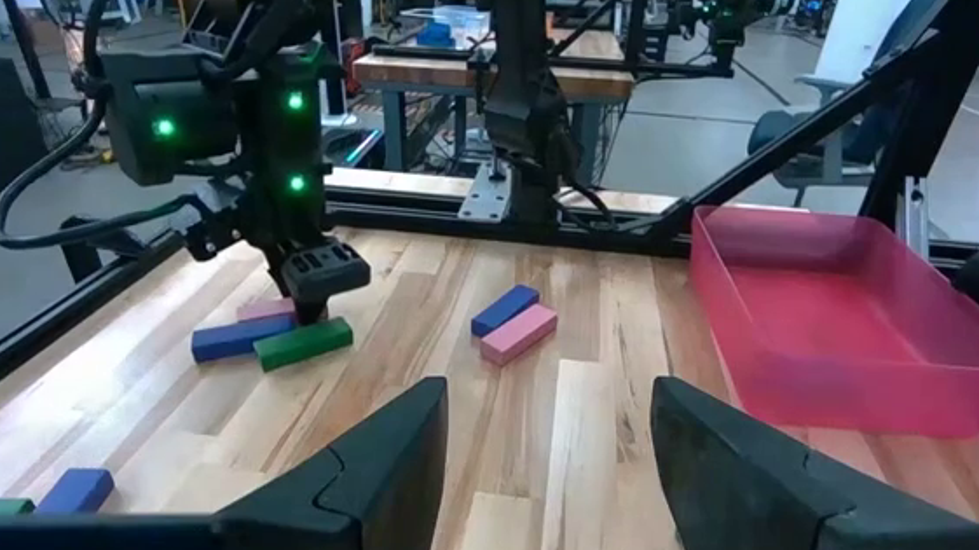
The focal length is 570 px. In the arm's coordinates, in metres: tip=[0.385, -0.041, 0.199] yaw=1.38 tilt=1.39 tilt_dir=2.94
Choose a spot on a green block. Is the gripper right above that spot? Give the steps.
Green block: at (306, 343)
Spot straight below the gripper: below the image
Offset right in the image ≈ -0.162 m
Offset up in the image ≈ 0.285 m
Image right, in the arm's axes = (cos(yaw), sin(yaw)) = (cos(1.38), sin(1.38)) = (0.190, 0.982)
Image up, in the arm's axes = (-sin(yaw), cos(yaw)) = (-0.982, 0.190)
Move = offset right · image right + offset up · image up = -0.162 · (0.190, 0.982) + 0.285 · (-0.982, 0.190) = (-0.311, -0.105) m
Target = tip + move = (0.385, -0.041) + (-0.311, -0.105) = (0.074, -0.146) m
Length of the move = √((-0.311)² + (-0.105)²) = 0.328 m
Lined up (within 0.02 m)? 0.328 ≥ 0.02, so no
